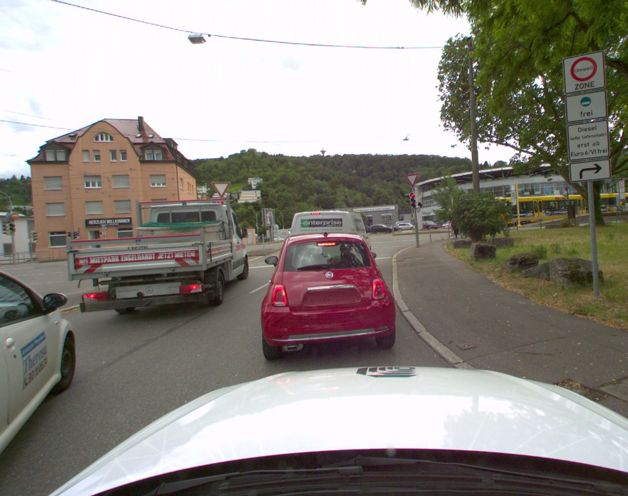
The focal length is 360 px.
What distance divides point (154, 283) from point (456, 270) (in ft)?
23.6

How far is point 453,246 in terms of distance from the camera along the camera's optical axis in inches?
601

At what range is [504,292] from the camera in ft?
21.3

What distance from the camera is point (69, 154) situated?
162ft

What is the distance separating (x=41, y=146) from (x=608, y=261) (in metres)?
58.3

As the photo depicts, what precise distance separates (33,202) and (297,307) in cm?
5615

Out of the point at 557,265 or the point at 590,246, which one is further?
the point at 590,246

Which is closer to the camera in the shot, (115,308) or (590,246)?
(115,308)

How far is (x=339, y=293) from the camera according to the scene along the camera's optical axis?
422 centimetres

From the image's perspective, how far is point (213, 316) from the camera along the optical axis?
23.3 ft

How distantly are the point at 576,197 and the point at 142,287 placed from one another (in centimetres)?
4837

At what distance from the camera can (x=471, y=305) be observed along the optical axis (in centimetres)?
583

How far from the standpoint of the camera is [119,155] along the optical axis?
1987 inches

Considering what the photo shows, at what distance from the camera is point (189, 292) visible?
23.5 ft

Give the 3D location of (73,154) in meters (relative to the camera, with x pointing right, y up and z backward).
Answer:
(-28.46, 11.36, -49.65)

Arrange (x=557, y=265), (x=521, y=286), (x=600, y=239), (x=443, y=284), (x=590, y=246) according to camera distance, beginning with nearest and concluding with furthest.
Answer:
(x=557, y=265) → (x=521, y=286) → (x=443, y=284) → (x=590, y=246) → (x=600, y=239)

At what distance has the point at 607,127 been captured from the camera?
4849mm

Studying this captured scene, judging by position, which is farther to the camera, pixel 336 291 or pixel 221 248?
pixel 221 248

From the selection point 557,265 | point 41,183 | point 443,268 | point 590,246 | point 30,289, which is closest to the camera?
point 30,289

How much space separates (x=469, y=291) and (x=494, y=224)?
10.7 metres

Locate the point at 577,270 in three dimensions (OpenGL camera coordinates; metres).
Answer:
(4.74, -0.43, -5.74)

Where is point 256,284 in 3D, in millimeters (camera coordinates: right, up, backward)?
(-1505, -999, -10774)

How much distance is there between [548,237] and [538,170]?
43.6 ft
